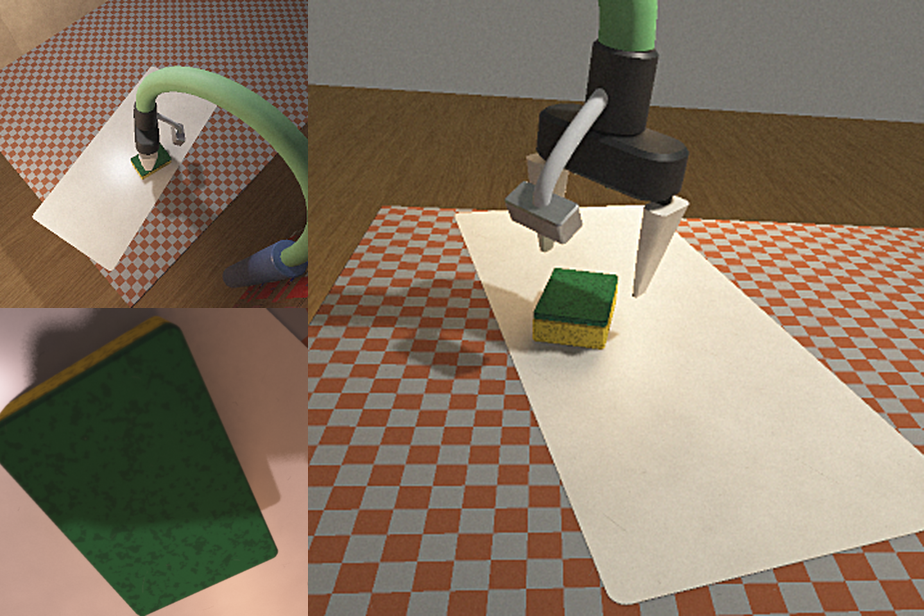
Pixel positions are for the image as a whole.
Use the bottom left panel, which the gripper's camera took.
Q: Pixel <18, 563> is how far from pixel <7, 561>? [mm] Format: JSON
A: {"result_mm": 5}
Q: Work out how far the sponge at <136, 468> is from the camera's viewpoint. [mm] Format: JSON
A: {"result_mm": 104}
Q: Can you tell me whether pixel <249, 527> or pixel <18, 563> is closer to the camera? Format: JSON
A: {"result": "pixel <249, 527>"}
